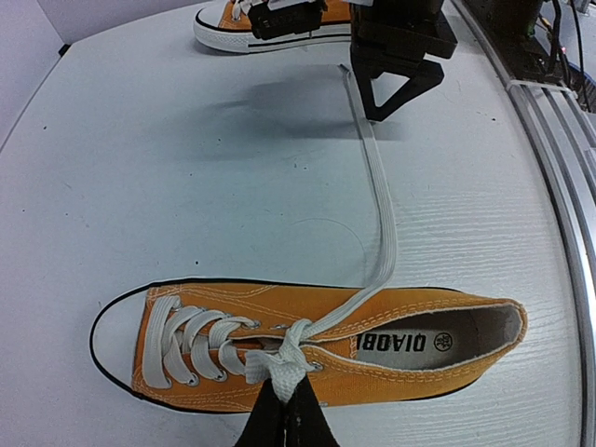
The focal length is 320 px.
The distance from the camera to the spot at (228, 42) is 12.7 in.
Of the aluminium rail @ (559, 186) and the spot at (407, 330), the camera is closer to the spot at (407, 330).
The image puts the spot at (125, 70) at a depth of 14.6 in.
